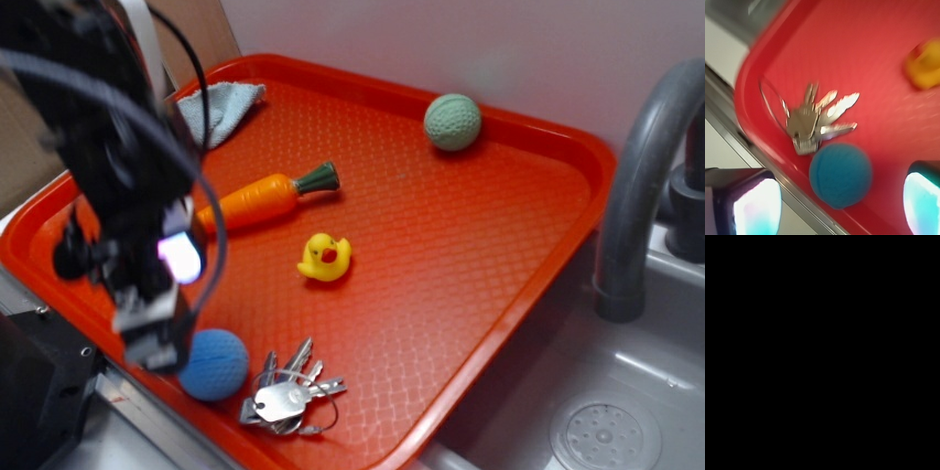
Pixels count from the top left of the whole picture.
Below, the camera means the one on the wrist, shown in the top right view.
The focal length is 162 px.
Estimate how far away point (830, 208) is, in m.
0.111
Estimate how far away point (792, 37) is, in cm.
14.9
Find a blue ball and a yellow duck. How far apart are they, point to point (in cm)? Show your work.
Blue ball: pixel (840, 175), depth ≈ 9.4 cm
Yellow duck: pixel (931, 63), depth ≈ 10.3 cm
Difference in the image plane ≈ 9.2 cm
Depth difference = 10.3 - 9.4 = 0.9 cm
Total distance = sqrt(difference in the image plane^2 + depth difference^2) = sqrt(9.2^2 + 0.9^2) = 9.2 cm
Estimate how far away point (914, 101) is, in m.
0.122
